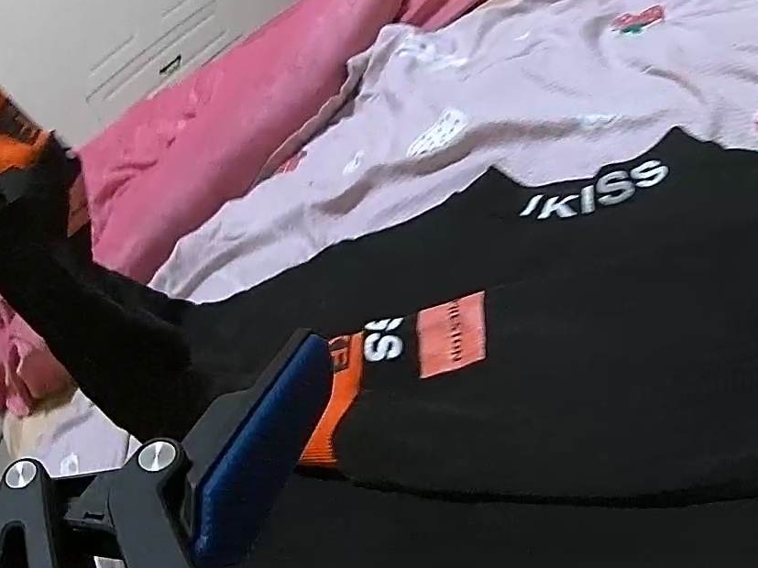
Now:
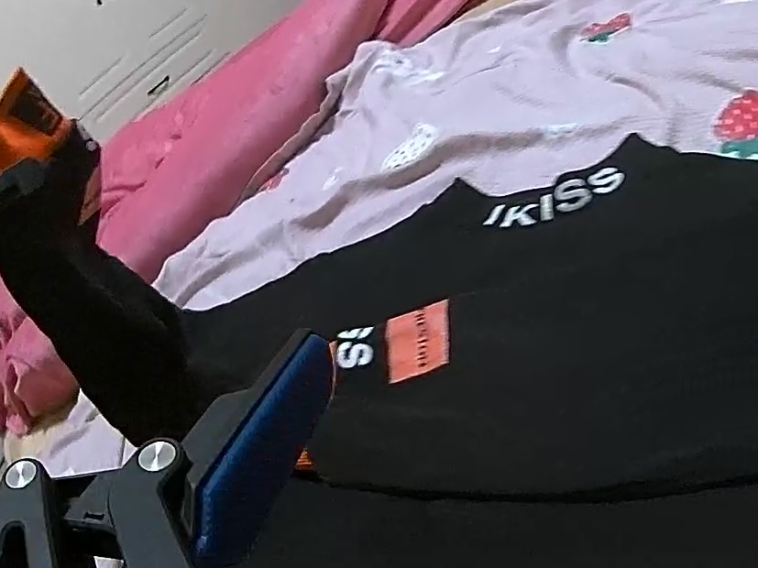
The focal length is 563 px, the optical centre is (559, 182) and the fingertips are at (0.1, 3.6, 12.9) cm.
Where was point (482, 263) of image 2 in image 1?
[519, 254]
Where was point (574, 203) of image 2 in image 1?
[616, 196]
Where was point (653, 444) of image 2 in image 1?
[706, 446]
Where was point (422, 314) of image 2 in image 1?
[457, 306]
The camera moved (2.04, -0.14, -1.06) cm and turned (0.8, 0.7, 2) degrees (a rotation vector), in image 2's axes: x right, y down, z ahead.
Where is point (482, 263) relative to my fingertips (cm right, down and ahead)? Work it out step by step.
Same point in image 1: (519, 254)
Lens distortion: small
With the camera's turn undone = (519, 254) rotated by (-0.8, -0.7, -2) degrees = (515, 264)
Disparity in x = 515 - 482 = 33 px
Pixels from centre = 515 - 559 = -44 px
Depth = (focal length * move right - pixels from centre * move ahead) / disparity = (563 * 2.04 - (-44) * (-1.06)) / 33 = (1148.52 - 46.64) / 33 = 1101.88 / 33 = 33.4 cm
Right of the camera = (x - centre x) * depth / focal length = (482 - 559) * 33.4 / 563 = -4.6 cm
Down from the camera = (y - centre y) * depth / focal length = (263 - 182) * 33.4 / 563 = 4.8 cm
Offset = (right, down, depth) - fingertips = (-4.6, 4.8, 33.4) - (0.1, 3.6, 12.9) = (-4.7, 1.2, 20.5) cm
Would closing now pinch that exact spot? no
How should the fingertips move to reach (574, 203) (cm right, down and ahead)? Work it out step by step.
Same point in image 1: (616, 196)
Lens distortion: small
With the camera's turn undone = (616, 196) rotated by (-0.8, -0.7, -2) degrees = (610, 202)
Disparity in x = 610 - 574 = 36 px
Pixels from centre = 610 - 559 = 51 px
Depth = (focal length * move right - pixels from centre * move ahead) / disparity = (563 * 2.04 - 51 * (-1.06)) / 36 = (1148.52 - (-54.06)) / 36 = 1202.58 / 36 = 33.4 cm
Right of the camera = (x - centre x) * depth / focal length = (574 - 559) * 33.4 / 563 = 0.9 cm
Down from the camera = (y - centre y) * depth / focal length = (203 - 182) * 33.4 / 563 = 1.2 cm
Offset = (right, down, depth) - fingertips = (0.9, 1.2, 33.4) - (0.1, 3.6, 12.9) = (0.8, -2.4, 20.5) cm
Would closing now pinch that exact spot? no
